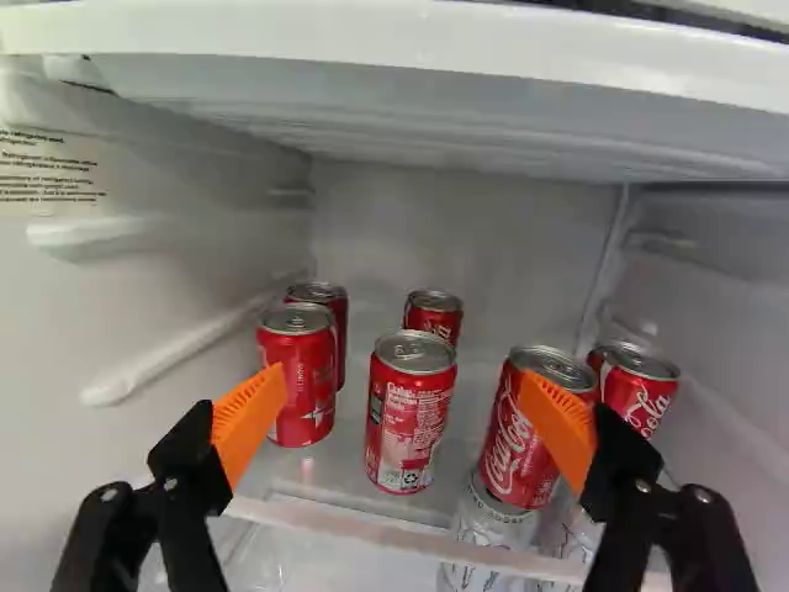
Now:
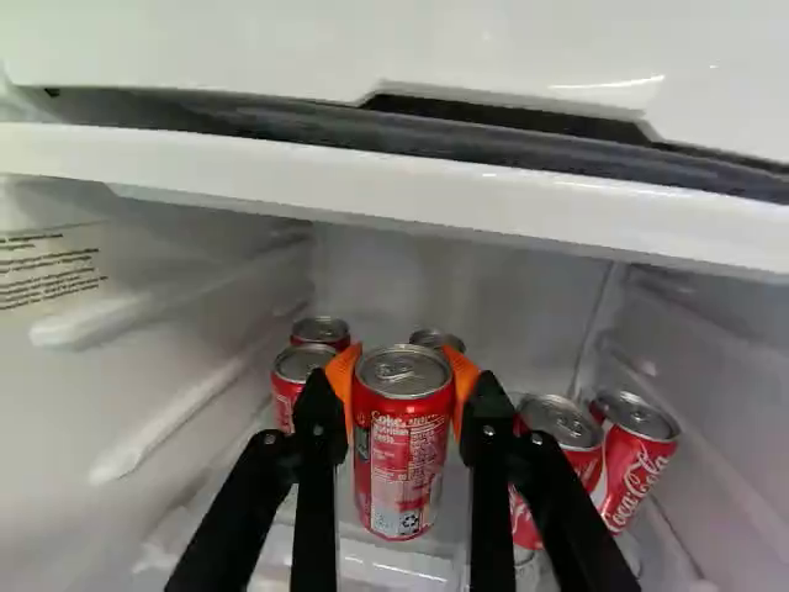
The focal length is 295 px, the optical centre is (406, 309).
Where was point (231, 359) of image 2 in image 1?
[225, 312]
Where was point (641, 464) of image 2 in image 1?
[642, 405]
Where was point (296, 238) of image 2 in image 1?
[295, 201]
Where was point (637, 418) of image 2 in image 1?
[638, 362]
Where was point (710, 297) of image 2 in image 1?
[711, 247]
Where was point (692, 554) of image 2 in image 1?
hidden
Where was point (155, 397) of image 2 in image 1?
[151, 330]
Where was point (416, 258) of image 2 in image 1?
[415, 225]
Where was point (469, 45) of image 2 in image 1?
out of view
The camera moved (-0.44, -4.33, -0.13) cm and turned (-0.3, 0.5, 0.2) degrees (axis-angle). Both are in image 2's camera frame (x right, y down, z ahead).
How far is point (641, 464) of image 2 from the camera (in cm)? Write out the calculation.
Same point in image 1: (642, 405)
Lens distortion: small
With the camera's turn undone = (642, 405) rotated by (0.3, -0.5, -0.2) degrees = (638, 402)
Disparity in y = 402 − 464 = -62 px
Pixels from centre = 402 − 309 = 93 px
Depth = (focal length × move down − pixels from centre × move ahead) ÷ disparity = (295 × (-4.33) − 93 × (-0.13)) ÷ (-62) = (-1277.35 − (-12.09)) ÷ (-62) = -1265.26 ÷ (-62) = 20.4 cm
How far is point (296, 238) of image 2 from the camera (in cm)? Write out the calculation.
Same point in image 1: (295, 201)
Lens distortion: small
With the camera's turn undone = (295, 201) rotated by (0.3, -0.5, -0.2) degrees = (291, 199)
Disparity in y = 199 − 238 = -39 px
Pixels from centre = 199 − 309 = -110 px
Depth = (focal length × move down − pixels from centre × move ahead) ÷ disparity = (295 × (-4.33) − (-110) × (-0.13)) ÷ (-39) = (-1277.35 − 14.3) ÷ (-39) = -1291.65 ÷ (-39) = 33.1 cm
